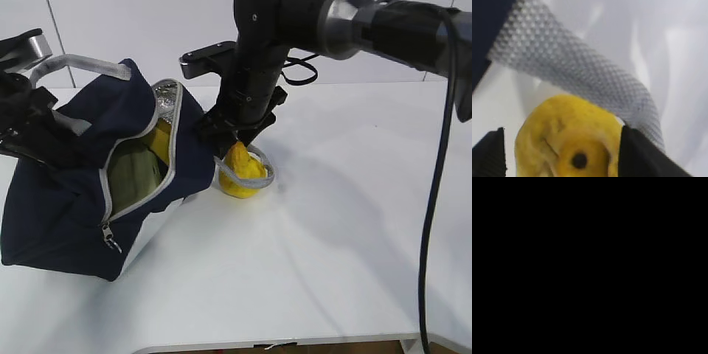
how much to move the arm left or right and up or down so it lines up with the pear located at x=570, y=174 0.4 centimeters to the right and 0.9 centimeters down in the gripper's frame.
